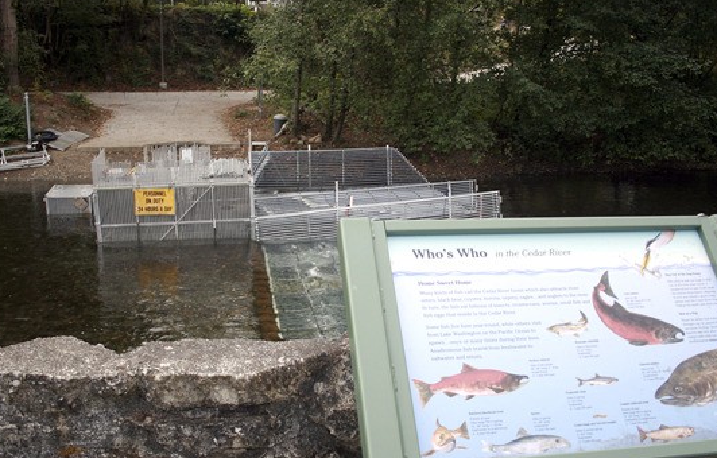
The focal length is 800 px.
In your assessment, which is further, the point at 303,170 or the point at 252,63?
the point at 252,63

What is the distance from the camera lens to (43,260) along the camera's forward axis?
16700 mm

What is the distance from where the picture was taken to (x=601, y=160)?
3068cm

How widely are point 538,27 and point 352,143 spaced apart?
796 cm

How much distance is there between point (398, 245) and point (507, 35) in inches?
1088

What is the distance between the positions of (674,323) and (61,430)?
8.83 ft

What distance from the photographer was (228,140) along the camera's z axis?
29.4 m

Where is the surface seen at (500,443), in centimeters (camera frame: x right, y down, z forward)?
(52, 79, 291)

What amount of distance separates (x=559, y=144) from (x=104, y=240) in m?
18.8

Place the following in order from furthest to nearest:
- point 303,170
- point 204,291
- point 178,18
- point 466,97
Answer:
point 178,18, point 466,97, point 303,170, point 204,291

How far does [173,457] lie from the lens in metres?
3.56

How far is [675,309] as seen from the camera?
3404mm

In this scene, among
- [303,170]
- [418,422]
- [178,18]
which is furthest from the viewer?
[178,18]

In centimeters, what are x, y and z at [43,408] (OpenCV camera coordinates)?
(-138, 79, 349)

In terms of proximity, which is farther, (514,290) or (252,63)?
(252,63)

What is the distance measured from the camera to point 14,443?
3506 mm

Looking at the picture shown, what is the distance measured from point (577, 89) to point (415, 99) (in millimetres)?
5872

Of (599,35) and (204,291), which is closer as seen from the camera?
(204,291)

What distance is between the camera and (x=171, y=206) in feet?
59.0

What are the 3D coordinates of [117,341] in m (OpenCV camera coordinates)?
(-3.75, 1.76, 12.46)

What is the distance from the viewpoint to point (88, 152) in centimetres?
2730

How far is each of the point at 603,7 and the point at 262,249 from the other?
15.9m

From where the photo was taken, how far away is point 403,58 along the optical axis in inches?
1091
